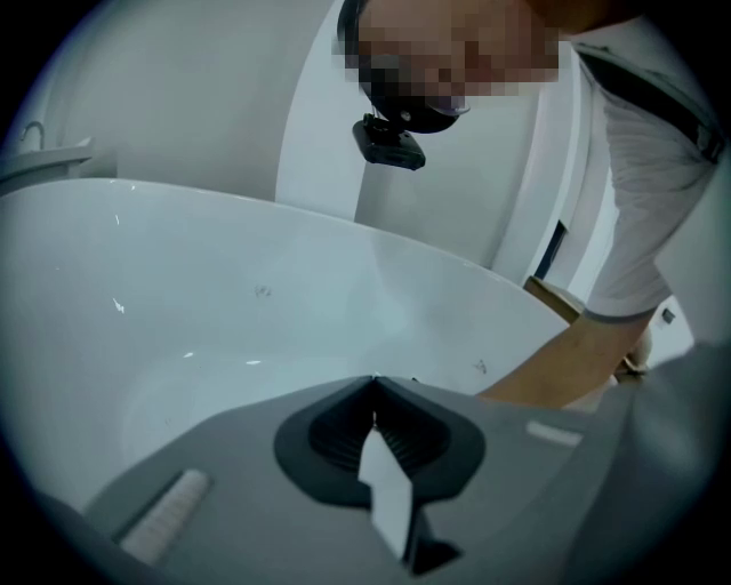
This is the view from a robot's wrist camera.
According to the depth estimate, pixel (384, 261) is 42.9 cm from the camera.
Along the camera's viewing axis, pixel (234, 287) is 35.0 cm out.
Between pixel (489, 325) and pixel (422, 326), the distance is 18.2 cm.
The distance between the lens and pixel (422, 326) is 48.1 cm.
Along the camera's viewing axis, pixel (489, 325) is 38.0 cm out.
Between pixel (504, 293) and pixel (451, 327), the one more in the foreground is pixel (504, 293).
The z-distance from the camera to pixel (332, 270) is 40.7 cm.
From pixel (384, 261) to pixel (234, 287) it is 37.3 cm.
